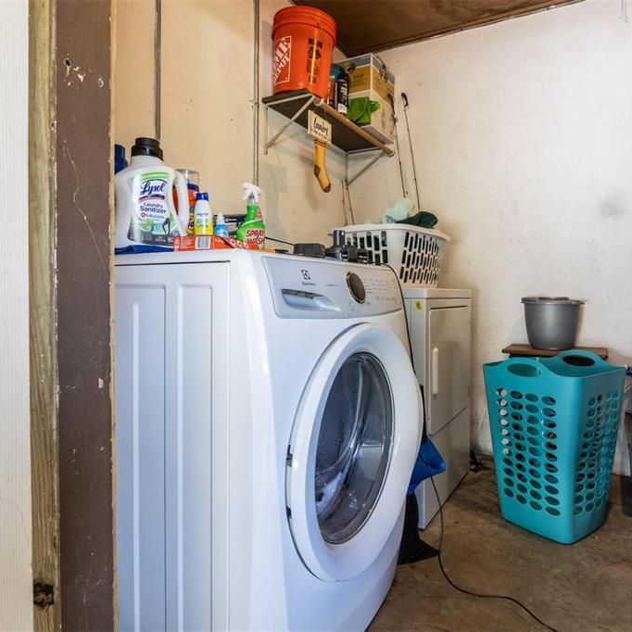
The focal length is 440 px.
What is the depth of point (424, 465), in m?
1.465
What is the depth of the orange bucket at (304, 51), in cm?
178.2
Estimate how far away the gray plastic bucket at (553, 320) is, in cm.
207.2
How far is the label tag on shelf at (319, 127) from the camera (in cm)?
194.5
